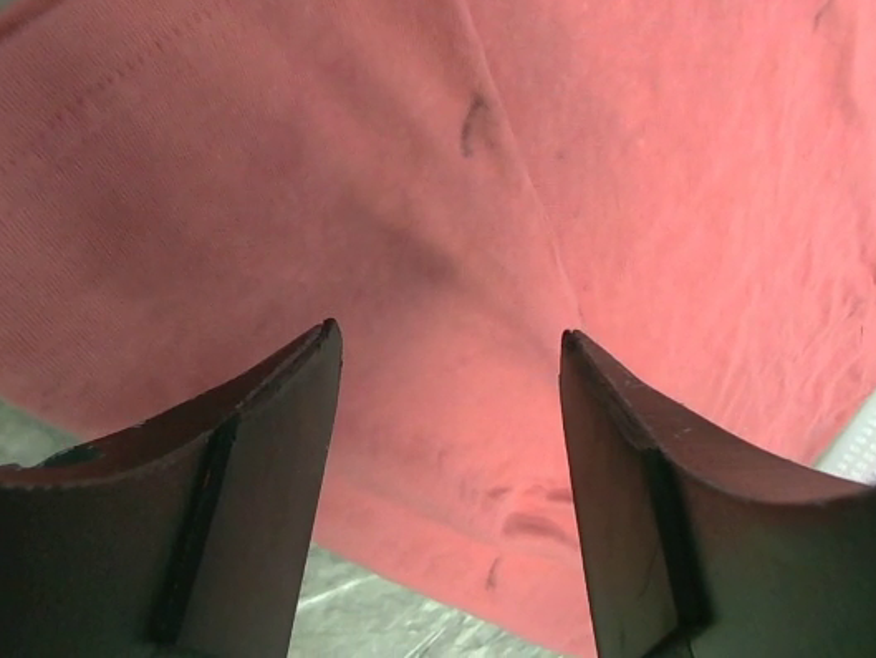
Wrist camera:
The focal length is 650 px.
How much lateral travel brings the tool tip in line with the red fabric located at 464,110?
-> 0.002 m to the right
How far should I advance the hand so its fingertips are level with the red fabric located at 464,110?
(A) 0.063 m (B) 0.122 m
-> A
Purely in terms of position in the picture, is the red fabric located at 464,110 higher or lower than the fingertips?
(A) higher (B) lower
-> A
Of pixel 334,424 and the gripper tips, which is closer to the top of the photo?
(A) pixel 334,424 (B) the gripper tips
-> B
